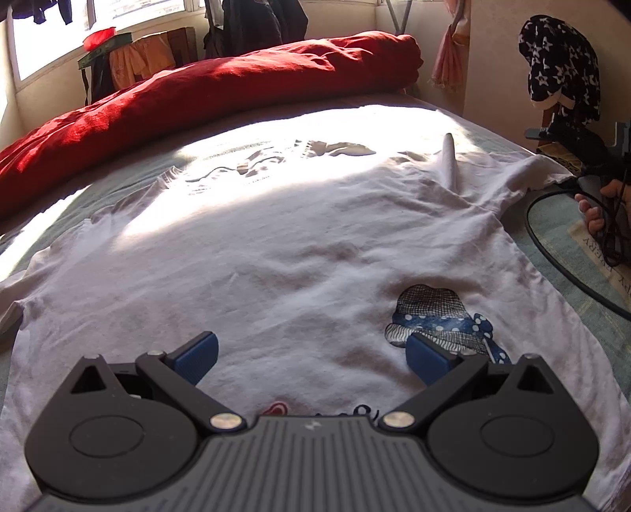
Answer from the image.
In the comparison between the spot at (76,163) and the spot at (112,67), the closer to the camera is the spot at (76,163).
The range from the camera to the red duvet seen at (221,95) is 20.7 inches.
In this image, the depth of the spot at (83,353) is roughly 6.3 inches.
